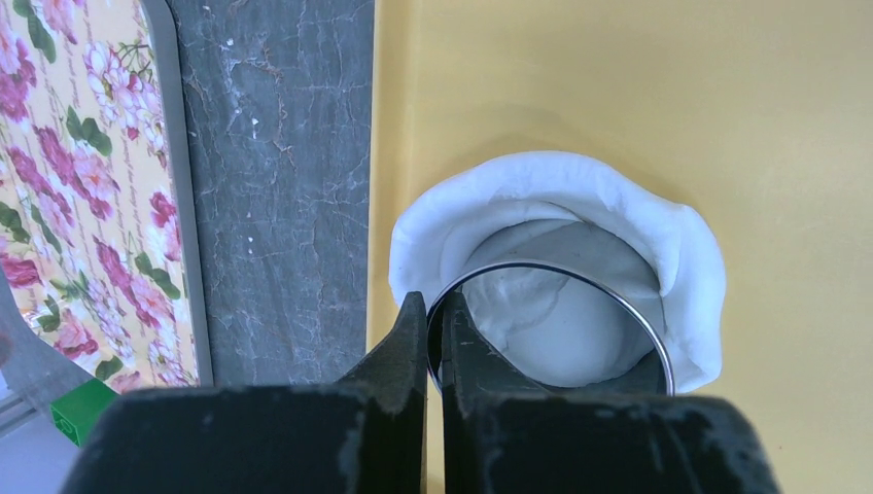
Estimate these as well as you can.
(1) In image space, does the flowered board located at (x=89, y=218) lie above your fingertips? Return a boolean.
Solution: true
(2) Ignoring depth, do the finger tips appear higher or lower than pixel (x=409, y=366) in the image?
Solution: higher
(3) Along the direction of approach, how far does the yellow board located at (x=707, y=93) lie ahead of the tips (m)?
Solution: 0.022 meters
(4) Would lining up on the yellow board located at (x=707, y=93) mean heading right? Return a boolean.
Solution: true
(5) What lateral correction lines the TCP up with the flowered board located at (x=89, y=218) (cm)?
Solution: left by 21.7 centimeters
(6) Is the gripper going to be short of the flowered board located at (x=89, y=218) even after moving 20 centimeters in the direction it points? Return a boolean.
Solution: false
